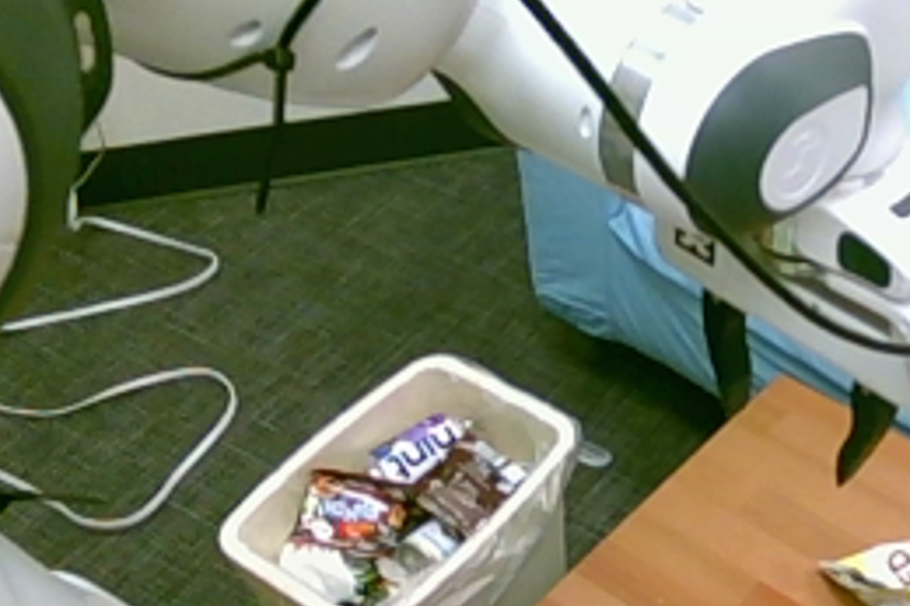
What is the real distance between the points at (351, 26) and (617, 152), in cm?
22.7
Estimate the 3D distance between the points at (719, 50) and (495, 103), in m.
0.112
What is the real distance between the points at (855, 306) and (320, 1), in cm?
39.6
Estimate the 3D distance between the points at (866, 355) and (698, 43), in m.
0.221
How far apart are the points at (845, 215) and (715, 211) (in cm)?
10.9
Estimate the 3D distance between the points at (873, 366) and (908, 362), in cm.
2.6
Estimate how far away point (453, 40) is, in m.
0.378
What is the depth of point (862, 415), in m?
0.749
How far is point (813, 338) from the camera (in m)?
0.732
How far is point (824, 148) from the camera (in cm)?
57.0
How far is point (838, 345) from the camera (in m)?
0.720
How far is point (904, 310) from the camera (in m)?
0.659
